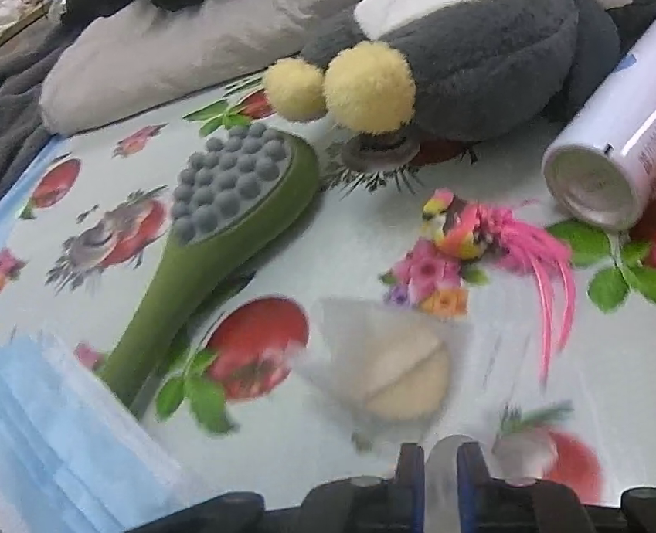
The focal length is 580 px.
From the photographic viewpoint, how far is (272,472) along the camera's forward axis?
265mm

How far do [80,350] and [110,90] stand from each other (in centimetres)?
33.5

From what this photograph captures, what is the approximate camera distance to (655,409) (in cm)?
21.1

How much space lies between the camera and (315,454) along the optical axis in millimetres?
262

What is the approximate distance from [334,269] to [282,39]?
0.958 feet

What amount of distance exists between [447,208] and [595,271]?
8.4 cm

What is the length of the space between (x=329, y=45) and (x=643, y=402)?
27.9 cm

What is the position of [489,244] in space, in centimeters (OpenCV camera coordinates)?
(8.4, -1.2, 29.4)

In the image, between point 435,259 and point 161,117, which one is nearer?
point 435,259

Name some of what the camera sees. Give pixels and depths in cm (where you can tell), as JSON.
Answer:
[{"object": "small pink feathered bird toy", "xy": [494, 235], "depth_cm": 28.3}, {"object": "clear plastic bag", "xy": [393, 367]}, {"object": "white spray can", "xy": [619, 149], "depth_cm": 24.5}]

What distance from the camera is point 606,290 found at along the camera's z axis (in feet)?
0.852

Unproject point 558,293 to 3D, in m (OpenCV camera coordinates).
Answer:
(0.114, 0.012, 0.269)

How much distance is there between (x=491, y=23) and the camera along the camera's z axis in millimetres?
274

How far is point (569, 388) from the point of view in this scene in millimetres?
235

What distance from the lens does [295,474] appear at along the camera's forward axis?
0.851 feet

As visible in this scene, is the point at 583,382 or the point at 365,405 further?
the point at 365,405

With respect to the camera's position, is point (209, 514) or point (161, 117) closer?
point (209, 514)

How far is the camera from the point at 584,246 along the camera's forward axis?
0.282m
